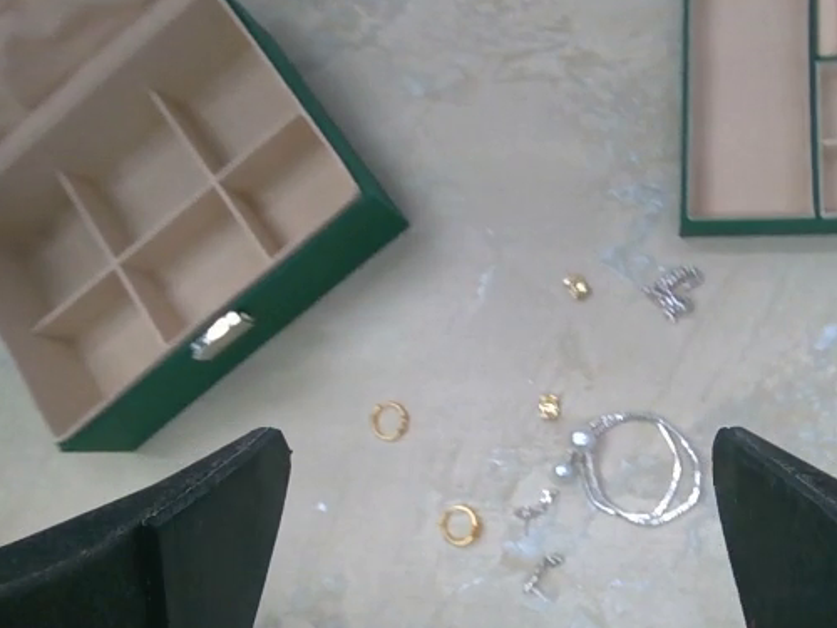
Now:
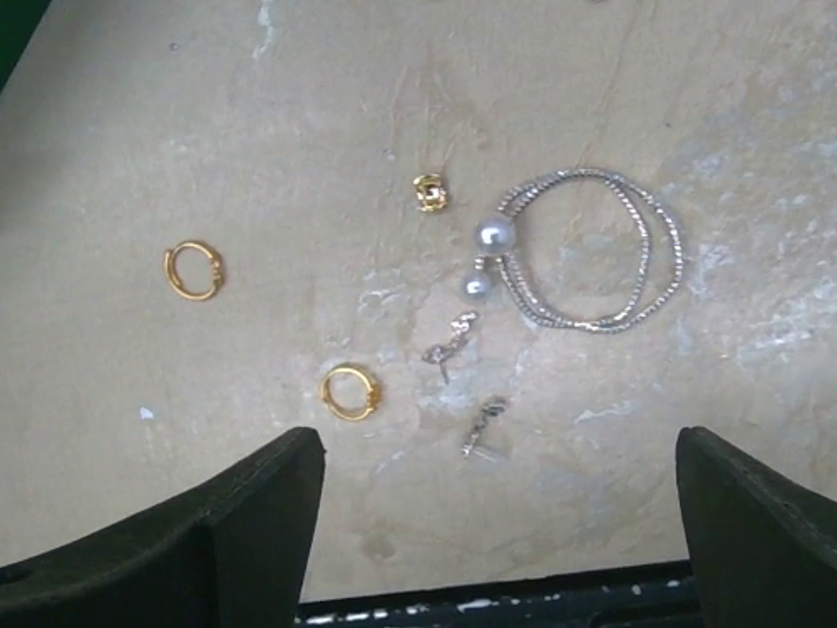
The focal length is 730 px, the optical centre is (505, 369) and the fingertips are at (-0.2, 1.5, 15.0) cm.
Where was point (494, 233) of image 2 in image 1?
[581, 437]
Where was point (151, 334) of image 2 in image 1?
[346, 454]
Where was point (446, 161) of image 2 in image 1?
[562, 391]
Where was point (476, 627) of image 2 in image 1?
out of view
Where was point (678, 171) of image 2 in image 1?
[705, 429]
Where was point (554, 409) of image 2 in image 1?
[595, 573]
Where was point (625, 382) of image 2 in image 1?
[648, 565]
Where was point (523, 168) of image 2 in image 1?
[609, 405]
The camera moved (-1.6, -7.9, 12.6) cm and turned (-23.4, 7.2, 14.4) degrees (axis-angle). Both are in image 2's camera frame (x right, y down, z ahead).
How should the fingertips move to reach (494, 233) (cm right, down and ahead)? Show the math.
Same point in image 1: (581, 437)
Lens distortion: small
Without the rotation = (581, 437) rotated by (23.4, -7.2, -14.4) degrees = (466, 123)
Shift in y = 123 - 233 = -110 px
Pixels from centre = 123 - 369 = -246 px
Depth = (focal length * move down - pixels from centre * move ahead) / shift = (730 * (-7.9) - (-246) * 12.6) / (-110) = (-5767 - (-3099.6)) / (-110) = -2667.4 / (-110) = 24.2 cm
Right of the camera = (x - centre x) * depth / focal length = (494 - 505) * 24.2 / 730 = -0.4 cm
Down from the camera = (y - centre y) * depth / focal length = (233 - 369) * 24.2 / 730 = -4.5 cm
Offset = (right, down, depth) - fingertips = (-0.4, -4.5, 24.2) - (-0.2, 1.5, 15.0) = (-0.2, -6.0, 9.2) cm
Between the fingers? no
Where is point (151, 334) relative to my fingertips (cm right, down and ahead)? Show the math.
Same point in image 1: (346, 454)
Lens distortion: small
Without the rotation = (346, 454) rotated by (23.4, -7.2, -14.4) degrees = (230, 202)
Shift in y = 202 - 334 = -132 px
Pixels from centre = 202 - 369 = -167 px
Depth = (focal length * move down - pixels from centre * move ahead) / shift = (730 * (-7.9) - (-167) * 12.6) / (-132) = (-5767 - (-2104.2)) / (-132) = -3662.8 / (-132) = 27.7 cm
Right of the camera = (x - centre x) * depth / focal length = (151 - 505) * 27.7 / 730 = -13.4 cm
Down from the camera = (y - centre y) * depth / focal length = (334 - 369) * 27.7 / 730 = -1.3 cm
Offset = (right, down, depth) - fingertips = (-13.4, -1.3, 27.7) - (-0.2, 1.5, 15.0) = (-13.2, -2.8, 12.7) cm
Between the fingers? no
